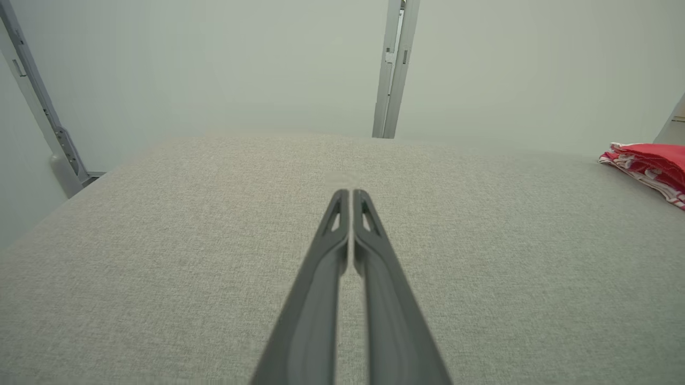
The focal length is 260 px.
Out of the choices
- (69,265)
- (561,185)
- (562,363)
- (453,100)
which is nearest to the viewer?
(562,363)

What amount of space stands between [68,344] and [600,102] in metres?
1.242

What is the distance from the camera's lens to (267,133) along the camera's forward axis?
1.625 ft

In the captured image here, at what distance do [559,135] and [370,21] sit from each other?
2.379 feet

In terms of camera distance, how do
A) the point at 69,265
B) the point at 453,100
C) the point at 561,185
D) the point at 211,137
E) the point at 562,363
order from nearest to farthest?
the point at 562,363, the point at 69,265, the point at 561,185, the point at 211,137, the point at 453,100

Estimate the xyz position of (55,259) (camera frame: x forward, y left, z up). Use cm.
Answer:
(22.6, 26.5, -7.0)

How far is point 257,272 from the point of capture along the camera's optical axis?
228mm

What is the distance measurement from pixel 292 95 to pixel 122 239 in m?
0.616

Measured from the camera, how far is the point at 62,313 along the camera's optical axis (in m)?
0.188

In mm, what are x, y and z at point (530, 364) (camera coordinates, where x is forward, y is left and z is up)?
(183, -139, -133)

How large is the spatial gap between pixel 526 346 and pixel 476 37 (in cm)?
75.7

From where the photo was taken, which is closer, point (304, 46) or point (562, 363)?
point (562, 363)

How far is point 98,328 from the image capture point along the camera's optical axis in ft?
0.598

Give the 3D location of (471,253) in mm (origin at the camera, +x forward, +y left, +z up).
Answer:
(257, -129, -70)

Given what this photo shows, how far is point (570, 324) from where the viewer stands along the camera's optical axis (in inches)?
8.09

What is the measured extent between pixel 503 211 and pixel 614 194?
0.750 ft

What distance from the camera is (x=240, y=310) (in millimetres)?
201

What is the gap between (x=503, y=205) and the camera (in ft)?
1.065

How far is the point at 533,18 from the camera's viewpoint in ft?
2.183

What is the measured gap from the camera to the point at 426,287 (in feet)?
0.738

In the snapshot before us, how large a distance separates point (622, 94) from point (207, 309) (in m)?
1.202

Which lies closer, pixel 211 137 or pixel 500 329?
pixel 500 329

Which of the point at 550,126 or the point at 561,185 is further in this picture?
the point at 550,126
